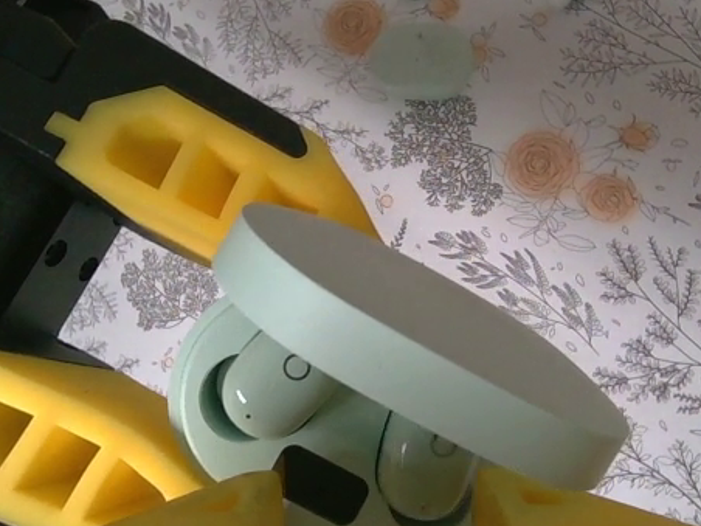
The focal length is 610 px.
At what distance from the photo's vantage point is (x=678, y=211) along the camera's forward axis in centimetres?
32.3

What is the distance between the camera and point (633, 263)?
1.068 ft

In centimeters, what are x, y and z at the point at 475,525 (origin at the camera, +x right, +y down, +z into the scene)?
(1.9, 3.9, 8.9)

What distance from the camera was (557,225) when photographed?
0.34 meters

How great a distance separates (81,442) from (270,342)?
3.5cm

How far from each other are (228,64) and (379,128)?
0.371 ft

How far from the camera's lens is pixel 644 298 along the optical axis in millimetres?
322

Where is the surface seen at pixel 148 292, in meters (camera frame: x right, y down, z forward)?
(-0.130, 0.019, 0.393)

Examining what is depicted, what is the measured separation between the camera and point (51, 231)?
0.437ft

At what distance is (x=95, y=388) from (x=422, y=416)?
6.2 centimetres

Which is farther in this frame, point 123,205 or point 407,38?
point 407,38

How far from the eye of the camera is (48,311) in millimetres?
140

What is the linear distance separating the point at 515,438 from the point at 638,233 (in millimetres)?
300

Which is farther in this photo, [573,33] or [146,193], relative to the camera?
[573,33]

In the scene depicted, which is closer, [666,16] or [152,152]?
[152,152]

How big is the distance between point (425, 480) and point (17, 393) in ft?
0.21

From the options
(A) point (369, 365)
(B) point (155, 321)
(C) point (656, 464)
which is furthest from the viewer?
(B) point (155, 321)

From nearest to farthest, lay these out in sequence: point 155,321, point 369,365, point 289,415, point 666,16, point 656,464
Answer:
point 369,365 < point 289,415 < point 656,464 < point 666,16 < point 155,321

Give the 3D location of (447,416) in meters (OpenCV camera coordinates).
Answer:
(0.010, 0.016, 0.064)

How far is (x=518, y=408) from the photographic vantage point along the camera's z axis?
63mm

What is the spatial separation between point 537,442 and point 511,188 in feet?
0.98

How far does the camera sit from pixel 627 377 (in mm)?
319

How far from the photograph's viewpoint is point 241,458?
0.10 m
